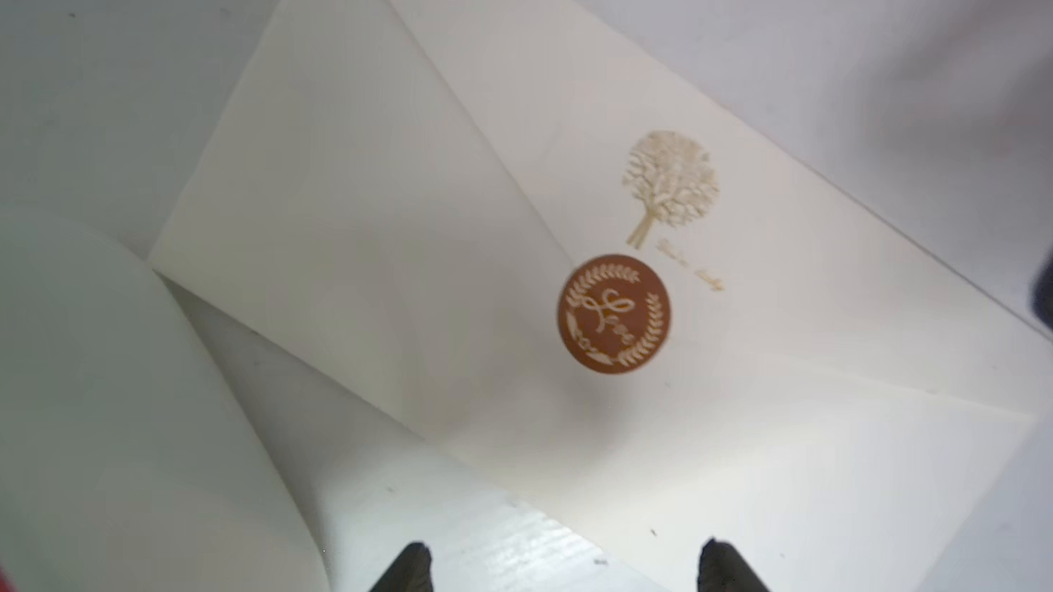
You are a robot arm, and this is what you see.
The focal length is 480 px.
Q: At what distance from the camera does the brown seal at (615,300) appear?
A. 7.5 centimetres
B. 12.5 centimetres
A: B
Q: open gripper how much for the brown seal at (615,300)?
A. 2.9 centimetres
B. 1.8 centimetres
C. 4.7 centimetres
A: A
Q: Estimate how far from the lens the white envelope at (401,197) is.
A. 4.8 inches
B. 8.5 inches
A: A
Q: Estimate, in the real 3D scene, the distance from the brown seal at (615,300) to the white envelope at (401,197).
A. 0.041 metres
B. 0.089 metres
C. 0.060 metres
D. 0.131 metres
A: C
